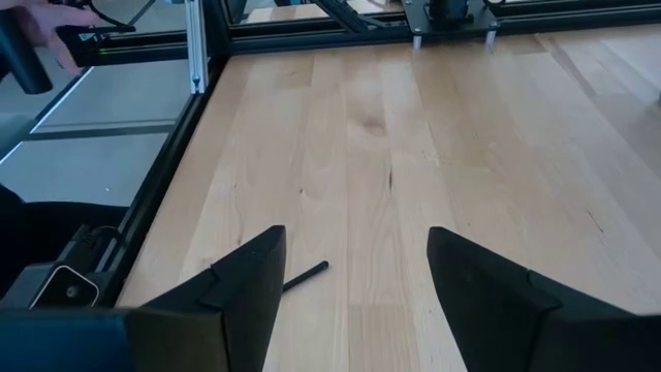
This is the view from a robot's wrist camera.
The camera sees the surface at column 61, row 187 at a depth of 157cm.
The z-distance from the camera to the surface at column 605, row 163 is 32cm.
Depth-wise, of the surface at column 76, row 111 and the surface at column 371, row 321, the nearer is the surface at column 371, row 321.
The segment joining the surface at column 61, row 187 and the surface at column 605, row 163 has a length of 198cm.
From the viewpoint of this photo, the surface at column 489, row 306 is 7cm away.
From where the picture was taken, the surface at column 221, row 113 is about 43cm away.
